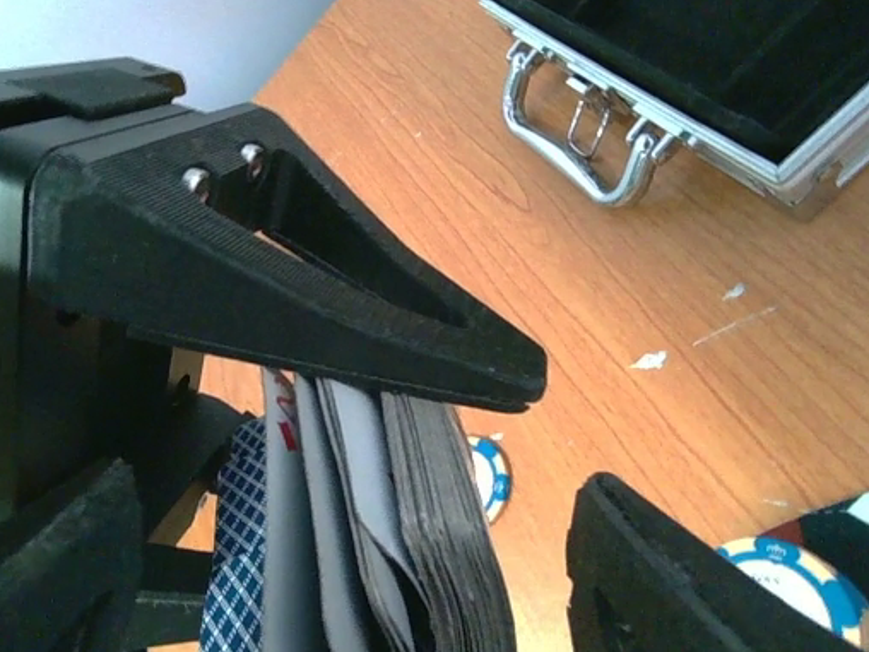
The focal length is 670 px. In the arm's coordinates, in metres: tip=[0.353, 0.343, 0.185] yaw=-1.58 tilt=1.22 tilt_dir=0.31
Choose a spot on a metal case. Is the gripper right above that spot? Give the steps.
Metal case: pixel (863, 127)
Going straight down, the gripper lands at: (741, 620)
Offset right in the picture ≈ 0.086 m
Offset up in the picture ≈ 0.130 m
Picture right, in the arm's axes = (cos(yaw), sin(yaw)) = (cos(-1.58), sin(-1.58)) = (-0.009, -1.000)
Picture up, in the arm's axes = (-sin(yaw), cos(yaw)) = (1.000, -0.009)
Move = offset right × picture right + offset up × picture up = 0.086 × (-0.009, -1.000) + 0.130 × (1.000, -0.009) = (0.129, -0.087) m
Target = tip + move = (0.353, 0.343) + (0.129, -0.087) = (0.482, 0.256) m
Length of the move = √(0.129² + (-0.087)²) = 0.156 m
Lined up (within 0.02 m)? 0.156 ≥ 0.02, so no
